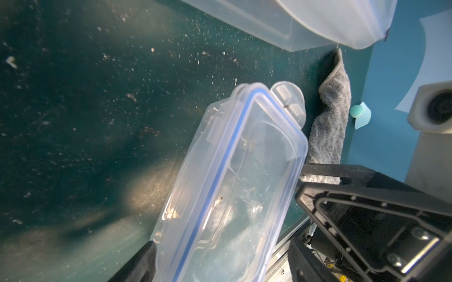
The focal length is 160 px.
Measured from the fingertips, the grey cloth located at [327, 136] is 0.258 m away.
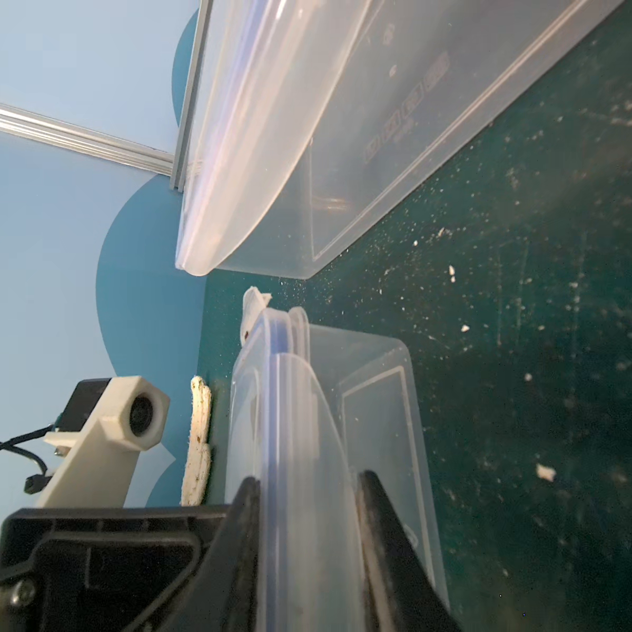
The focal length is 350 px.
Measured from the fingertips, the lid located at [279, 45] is 0.109 m away.
